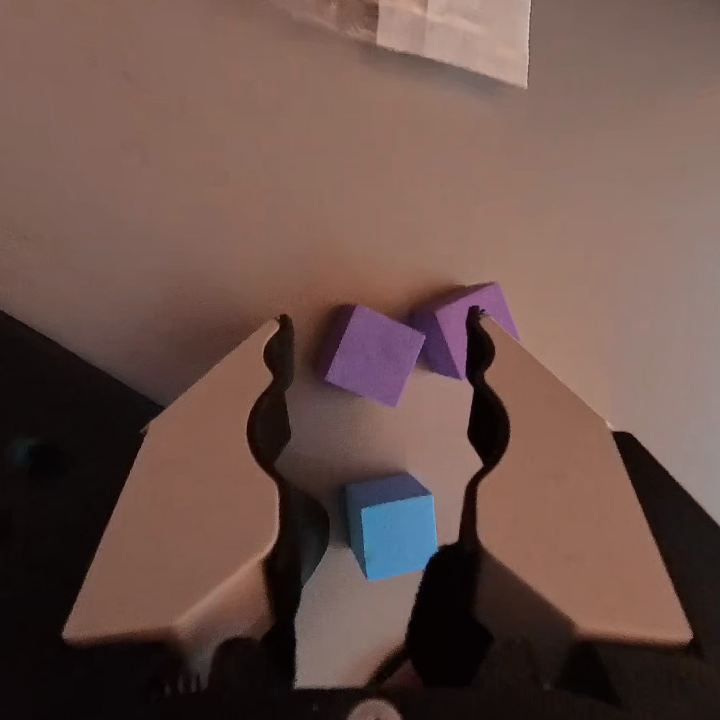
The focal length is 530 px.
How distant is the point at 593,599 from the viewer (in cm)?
6.4

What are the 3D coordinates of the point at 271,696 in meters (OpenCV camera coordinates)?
(-0.008, 0.033, 0.052)

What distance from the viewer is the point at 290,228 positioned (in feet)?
0.585

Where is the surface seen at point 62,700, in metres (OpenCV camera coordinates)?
(-0.031, 0.036, 0.056)

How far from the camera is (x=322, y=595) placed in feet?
0.628

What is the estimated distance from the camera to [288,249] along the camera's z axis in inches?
7.04

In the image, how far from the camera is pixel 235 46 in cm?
17.0

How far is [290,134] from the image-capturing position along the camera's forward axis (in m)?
0.176

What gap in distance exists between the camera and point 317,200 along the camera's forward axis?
0.180 metres

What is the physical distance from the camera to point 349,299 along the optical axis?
0.185 meters

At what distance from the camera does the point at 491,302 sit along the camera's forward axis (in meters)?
0.171
